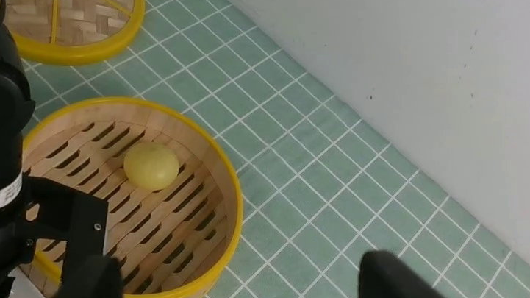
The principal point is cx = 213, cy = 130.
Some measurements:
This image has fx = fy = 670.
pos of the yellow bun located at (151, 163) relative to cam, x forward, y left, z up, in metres (0.655, 0.061, -0.033)
